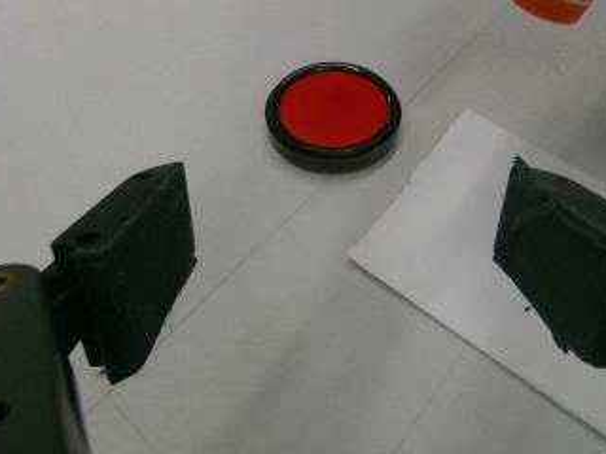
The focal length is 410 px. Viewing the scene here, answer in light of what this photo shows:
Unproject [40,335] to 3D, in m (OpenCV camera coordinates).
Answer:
(-0.036, 0.015, 0.057)

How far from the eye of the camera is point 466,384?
0.491ft

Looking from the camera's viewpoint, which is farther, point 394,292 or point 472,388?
point 394,292

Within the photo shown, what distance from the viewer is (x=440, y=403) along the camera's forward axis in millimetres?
147

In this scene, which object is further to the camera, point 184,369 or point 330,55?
point 330,55

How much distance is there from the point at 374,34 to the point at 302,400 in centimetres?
21.8

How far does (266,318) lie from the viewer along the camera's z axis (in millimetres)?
166

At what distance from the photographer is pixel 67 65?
0.832ft

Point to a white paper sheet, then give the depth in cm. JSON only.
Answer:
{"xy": [487, 284], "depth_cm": 16.8}

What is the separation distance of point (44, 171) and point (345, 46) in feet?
0.598

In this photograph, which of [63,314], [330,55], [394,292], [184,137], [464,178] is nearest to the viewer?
[63,314]

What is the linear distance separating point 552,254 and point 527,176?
0.053ft

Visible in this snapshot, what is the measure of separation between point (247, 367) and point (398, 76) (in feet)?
0.589

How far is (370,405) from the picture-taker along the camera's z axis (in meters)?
0.148

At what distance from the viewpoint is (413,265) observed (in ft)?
0.571

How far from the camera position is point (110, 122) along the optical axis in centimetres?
22.7

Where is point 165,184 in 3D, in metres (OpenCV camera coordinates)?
(-0.030, -0.009, 0.090)

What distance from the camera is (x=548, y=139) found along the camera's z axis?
0.207m
